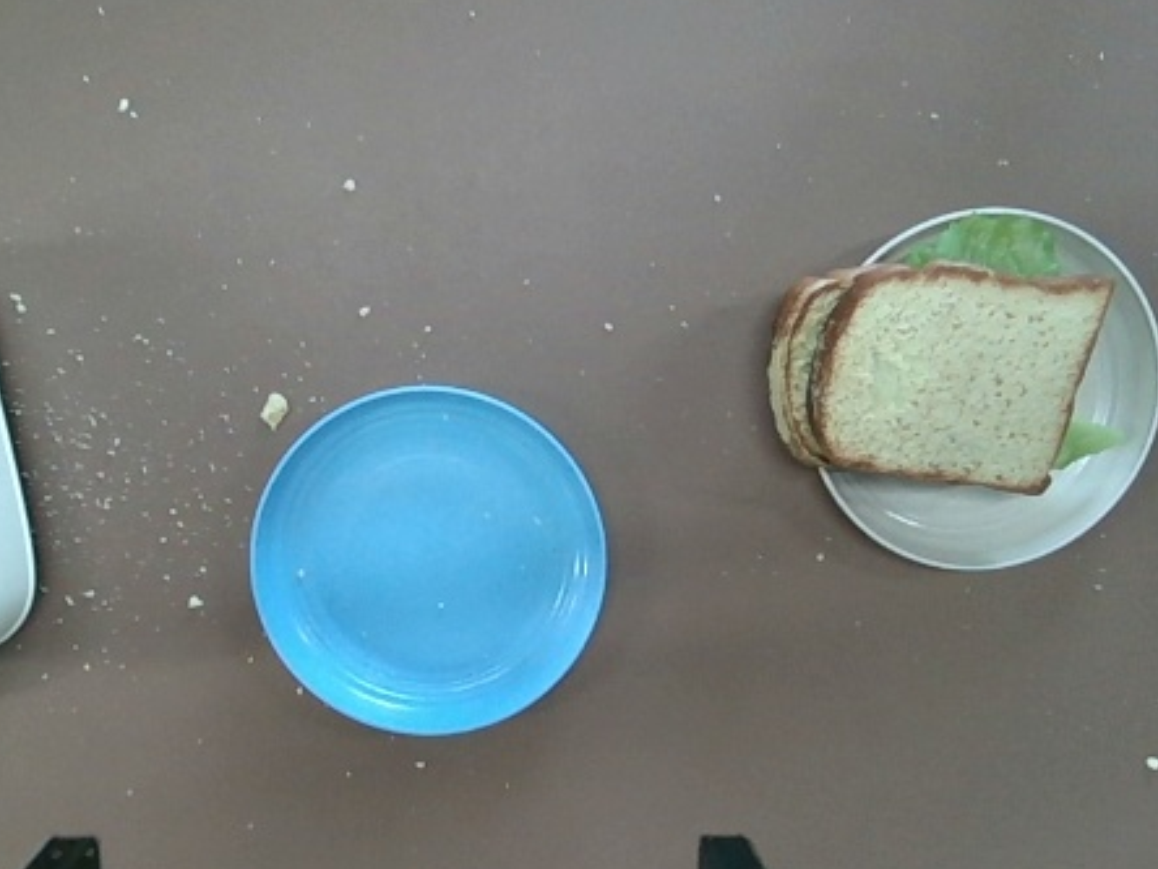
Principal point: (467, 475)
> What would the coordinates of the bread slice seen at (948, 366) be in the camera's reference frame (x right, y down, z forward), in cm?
[23.9, -5.5, 50.1]
